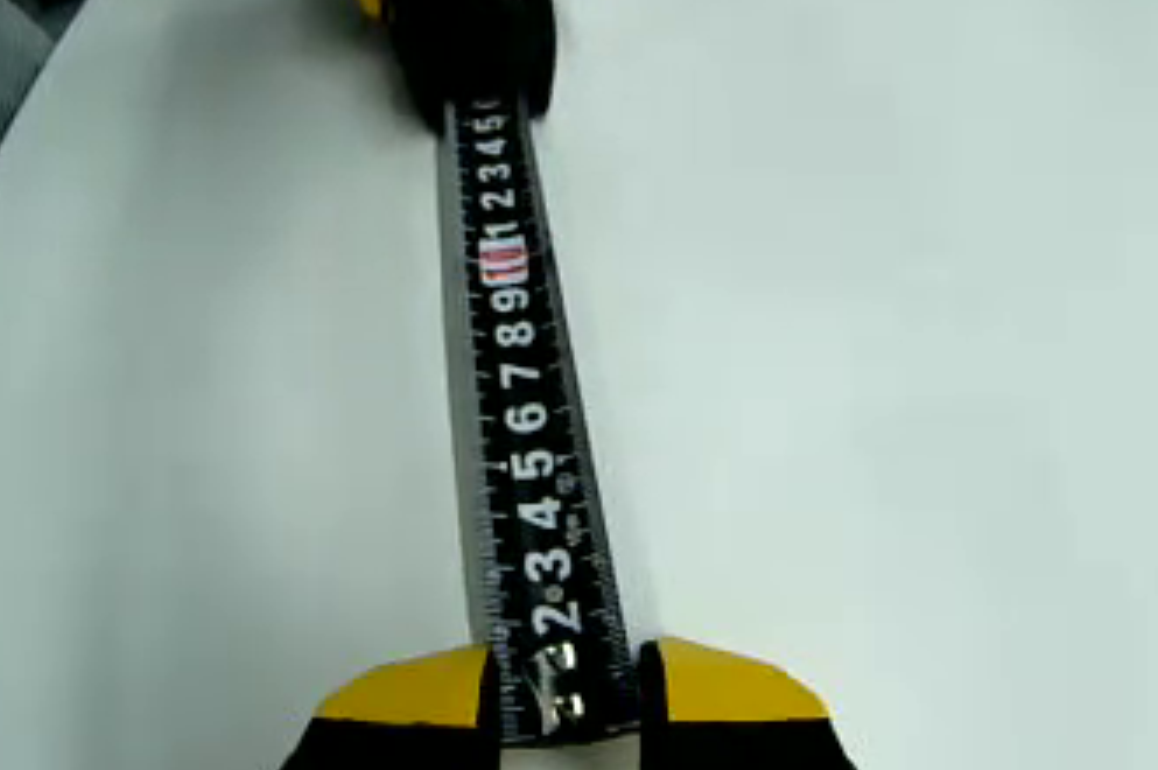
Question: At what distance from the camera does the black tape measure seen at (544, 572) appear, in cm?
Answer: Looks like 12.4 centimeters.

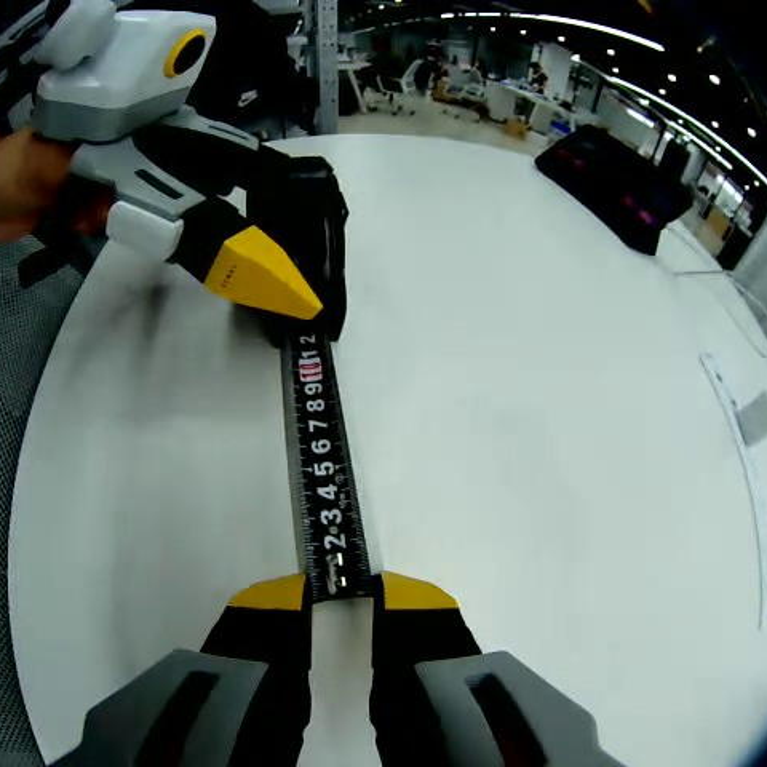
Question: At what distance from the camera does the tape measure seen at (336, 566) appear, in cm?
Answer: Looks like 10.3 centimeters.

